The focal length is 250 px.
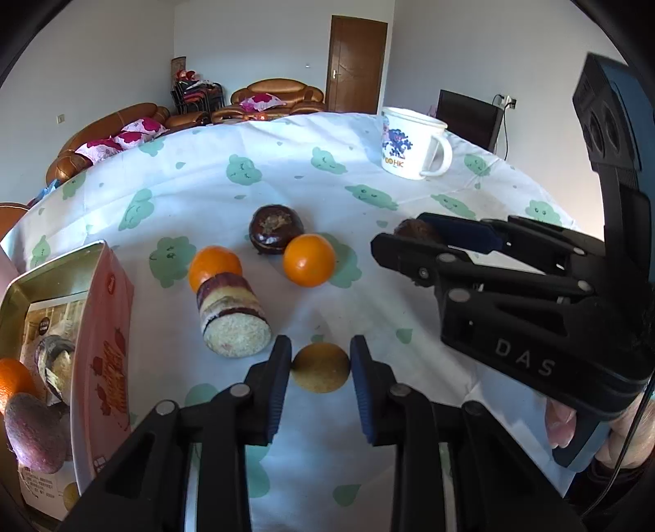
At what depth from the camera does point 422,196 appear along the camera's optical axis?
0.959 ft

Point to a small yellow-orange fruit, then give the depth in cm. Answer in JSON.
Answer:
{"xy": [321, 368], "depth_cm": 11.2}

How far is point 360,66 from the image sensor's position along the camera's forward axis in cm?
283.4

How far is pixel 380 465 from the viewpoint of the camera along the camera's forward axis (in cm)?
9.6

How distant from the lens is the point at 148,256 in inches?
7.24

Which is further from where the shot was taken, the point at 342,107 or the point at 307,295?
the point at 342,107

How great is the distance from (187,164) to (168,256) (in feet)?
0.545

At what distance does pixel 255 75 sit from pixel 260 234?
425.8cm

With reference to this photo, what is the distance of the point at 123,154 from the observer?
23.2 centimetres

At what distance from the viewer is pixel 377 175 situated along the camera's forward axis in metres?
0.325

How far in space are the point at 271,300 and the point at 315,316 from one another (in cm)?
3.1

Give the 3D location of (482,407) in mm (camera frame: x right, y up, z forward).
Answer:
(52, -42, 61)

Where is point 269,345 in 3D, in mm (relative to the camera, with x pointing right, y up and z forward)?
(-29, -38, 140)

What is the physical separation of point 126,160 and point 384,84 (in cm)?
435.4

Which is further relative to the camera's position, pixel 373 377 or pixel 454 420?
pixel 373 377

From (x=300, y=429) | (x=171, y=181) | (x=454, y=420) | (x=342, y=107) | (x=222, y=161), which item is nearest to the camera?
(x=454, y=420)

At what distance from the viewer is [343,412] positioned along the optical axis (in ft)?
0.380

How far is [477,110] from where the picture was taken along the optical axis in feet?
3.357
